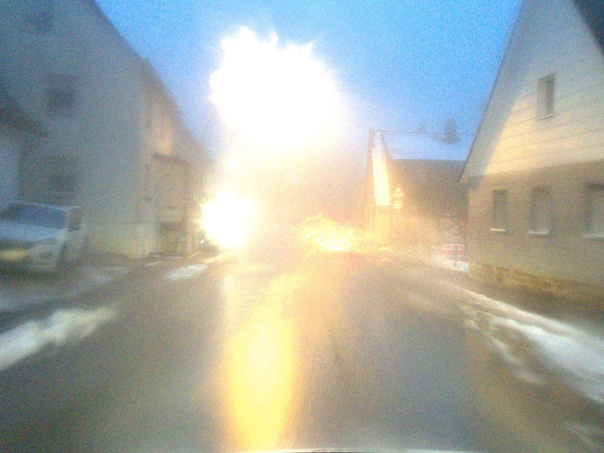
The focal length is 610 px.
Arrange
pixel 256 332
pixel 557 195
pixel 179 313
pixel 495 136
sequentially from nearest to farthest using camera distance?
pixel 256 332
pixel 179 313
pixel 557 195
pixel 495 136

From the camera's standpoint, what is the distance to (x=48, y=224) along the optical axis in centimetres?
1416

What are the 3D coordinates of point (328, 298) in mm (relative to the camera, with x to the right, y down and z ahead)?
(563, 1417, 12666)

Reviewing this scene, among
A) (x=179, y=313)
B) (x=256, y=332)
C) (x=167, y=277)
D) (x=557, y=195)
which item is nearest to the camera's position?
(x=256, y=332)

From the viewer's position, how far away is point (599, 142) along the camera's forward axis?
36.8 ft

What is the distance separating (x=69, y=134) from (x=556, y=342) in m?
18.3

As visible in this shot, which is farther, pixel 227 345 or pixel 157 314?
pixel 157 314

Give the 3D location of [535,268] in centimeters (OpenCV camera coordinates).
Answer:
(519, 90, 1331)

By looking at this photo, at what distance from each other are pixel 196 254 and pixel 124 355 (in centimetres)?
2063

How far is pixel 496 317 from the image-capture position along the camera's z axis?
33.3 feet

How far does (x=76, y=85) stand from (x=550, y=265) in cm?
1691

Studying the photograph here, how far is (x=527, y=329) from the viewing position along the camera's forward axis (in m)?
9.08

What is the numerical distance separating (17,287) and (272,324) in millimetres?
5961

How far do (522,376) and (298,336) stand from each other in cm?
308

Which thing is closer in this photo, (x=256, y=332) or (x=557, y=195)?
(x=256, y=332)

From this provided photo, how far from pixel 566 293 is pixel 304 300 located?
211 inches

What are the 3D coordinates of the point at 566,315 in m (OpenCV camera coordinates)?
(4.28, 1.37, 9.72)

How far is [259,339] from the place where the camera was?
7797 mm

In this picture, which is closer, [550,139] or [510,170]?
[550,139]

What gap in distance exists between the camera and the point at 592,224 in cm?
1159

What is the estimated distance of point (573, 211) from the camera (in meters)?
11.8

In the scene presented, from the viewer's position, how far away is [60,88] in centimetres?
2162

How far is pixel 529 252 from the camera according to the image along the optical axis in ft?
44.9
